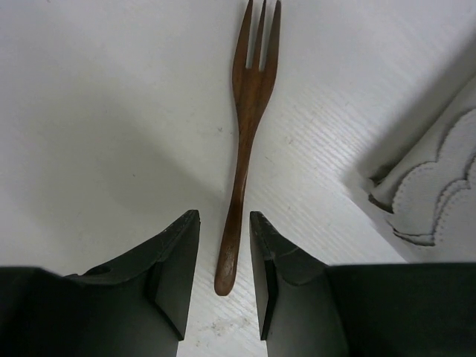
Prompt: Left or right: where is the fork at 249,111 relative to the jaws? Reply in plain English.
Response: right

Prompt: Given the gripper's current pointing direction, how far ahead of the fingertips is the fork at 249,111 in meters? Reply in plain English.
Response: About 0.045m.

